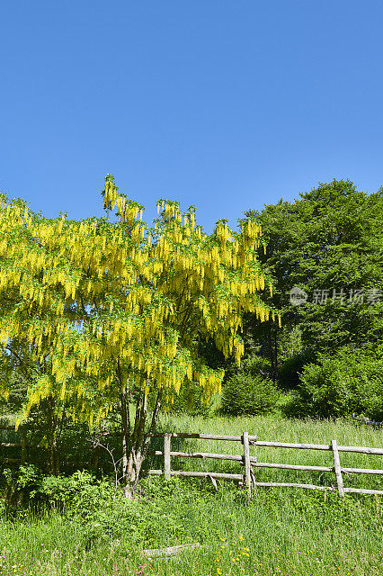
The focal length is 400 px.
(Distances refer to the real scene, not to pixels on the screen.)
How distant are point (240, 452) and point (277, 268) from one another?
16.7 metres

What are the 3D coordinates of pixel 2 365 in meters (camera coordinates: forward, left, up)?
(7.94, 3.75, -1.54)

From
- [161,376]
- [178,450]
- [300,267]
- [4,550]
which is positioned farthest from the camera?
[300,267]

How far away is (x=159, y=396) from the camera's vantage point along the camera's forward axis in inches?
329

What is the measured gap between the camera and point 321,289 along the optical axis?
22.4 m

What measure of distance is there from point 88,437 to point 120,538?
375 cm

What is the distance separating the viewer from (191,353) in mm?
8575

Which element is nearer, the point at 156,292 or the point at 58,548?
the point at 58,548

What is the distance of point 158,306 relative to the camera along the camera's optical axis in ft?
23.6

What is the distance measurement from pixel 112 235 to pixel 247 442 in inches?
206

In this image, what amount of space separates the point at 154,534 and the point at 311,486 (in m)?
3.48

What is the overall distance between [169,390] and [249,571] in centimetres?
363

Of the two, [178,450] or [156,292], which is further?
[178,450]

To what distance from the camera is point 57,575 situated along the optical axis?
416 centimetres

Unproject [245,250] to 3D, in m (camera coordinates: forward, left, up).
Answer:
(8.43, -1.14, 0.78)

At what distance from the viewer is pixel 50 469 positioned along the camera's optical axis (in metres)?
8.45

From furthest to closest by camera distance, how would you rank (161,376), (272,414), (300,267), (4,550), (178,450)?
(300,267) → (272,414) → (178,450) → (161,376) → (4,550)

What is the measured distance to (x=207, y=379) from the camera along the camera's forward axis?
8.37 metres

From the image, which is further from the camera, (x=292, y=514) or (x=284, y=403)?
(x=284, y=403)

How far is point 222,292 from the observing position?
7648mm

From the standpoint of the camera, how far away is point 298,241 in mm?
24572

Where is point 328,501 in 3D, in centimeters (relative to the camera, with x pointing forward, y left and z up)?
(769, -265, -413)

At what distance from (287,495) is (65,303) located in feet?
19.3
